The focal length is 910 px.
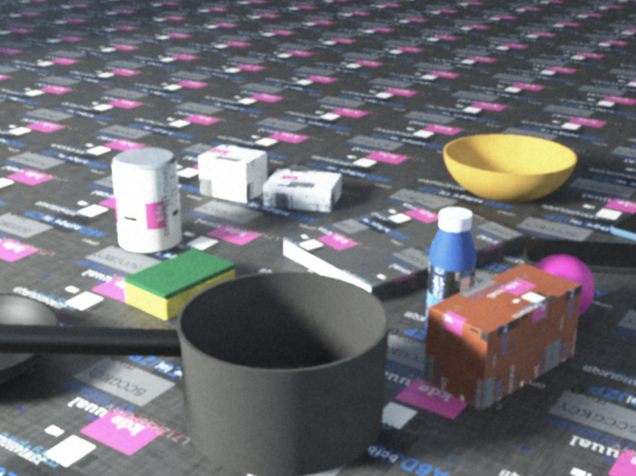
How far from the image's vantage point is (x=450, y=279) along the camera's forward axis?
0.864m

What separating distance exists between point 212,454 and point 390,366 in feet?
0.682

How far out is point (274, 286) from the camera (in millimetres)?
811

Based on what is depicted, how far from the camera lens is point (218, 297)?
2.589 ft

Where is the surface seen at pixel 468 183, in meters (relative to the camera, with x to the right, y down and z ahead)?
(0.201, -0.073, 1.214)

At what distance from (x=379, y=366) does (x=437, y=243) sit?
7.70 inches

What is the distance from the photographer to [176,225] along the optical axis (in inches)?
42.63

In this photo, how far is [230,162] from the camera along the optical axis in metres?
1.224

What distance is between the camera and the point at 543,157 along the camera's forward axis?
4.296 ft

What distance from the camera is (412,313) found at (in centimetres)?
94.1

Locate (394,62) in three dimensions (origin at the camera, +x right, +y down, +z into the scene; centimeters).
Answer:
(17.2, -39.5, 205.9)

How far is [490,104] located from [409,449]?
1.111 metres

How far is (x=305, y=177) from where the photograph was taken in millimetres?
1241

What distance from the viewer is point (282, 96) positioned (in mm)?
1772

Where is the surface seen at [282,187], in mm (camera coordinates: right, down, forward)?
(-47, -66, 1206)
